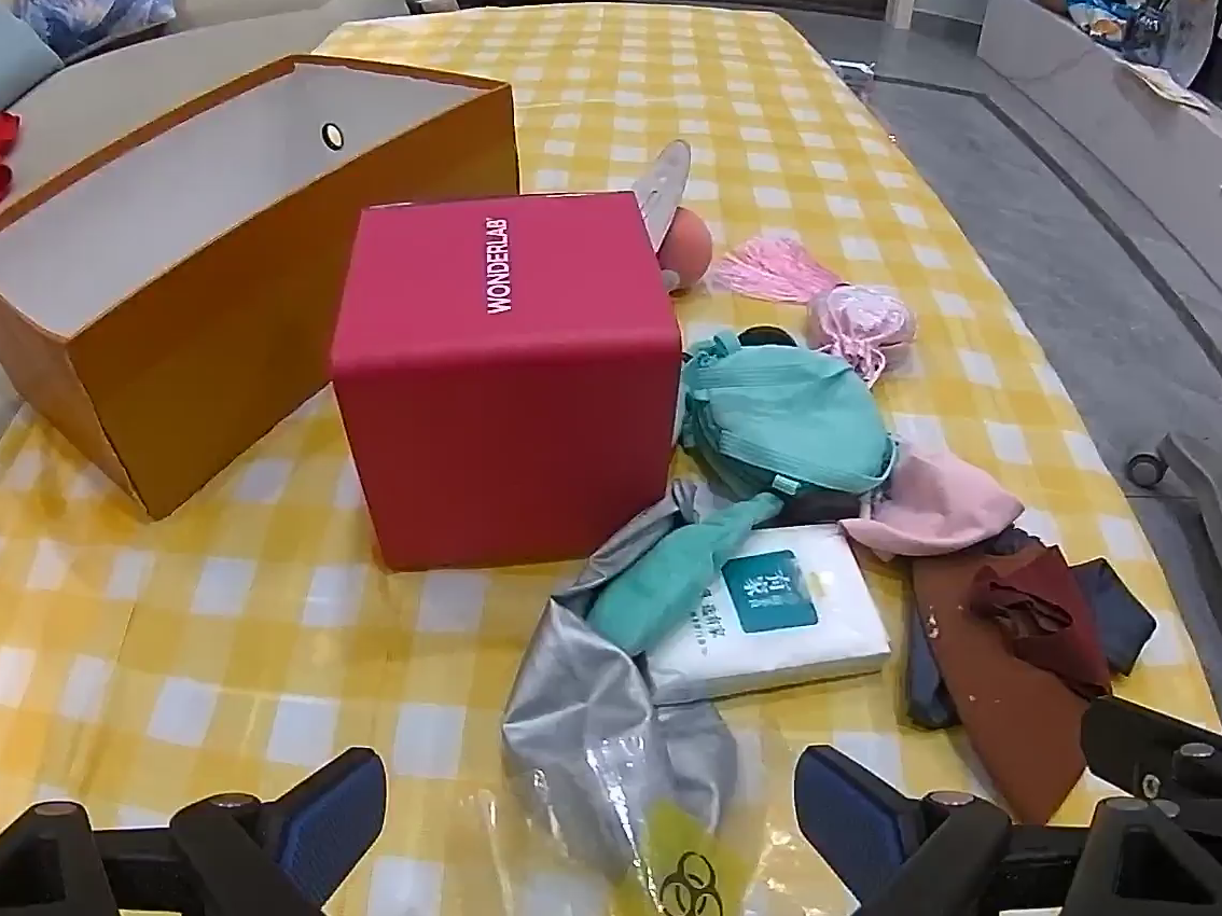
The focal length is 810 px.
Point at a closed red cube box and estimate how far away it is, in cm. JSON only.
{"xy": [509, 378], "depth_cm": 26.6}
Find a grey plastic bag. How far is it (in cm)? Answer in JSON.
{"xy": [608, 732], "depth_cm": 26.7}
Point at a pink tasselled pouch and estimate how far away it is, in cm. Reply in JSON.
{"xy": [864, 323], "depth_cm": 41.2}
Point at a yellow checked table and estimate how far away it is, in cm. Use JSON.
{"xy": [153, 626], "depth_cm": 32.8}
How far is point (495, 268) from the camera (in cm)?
28.4
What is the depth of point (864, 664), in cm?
31.0
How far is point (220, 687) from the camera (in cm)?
31.2
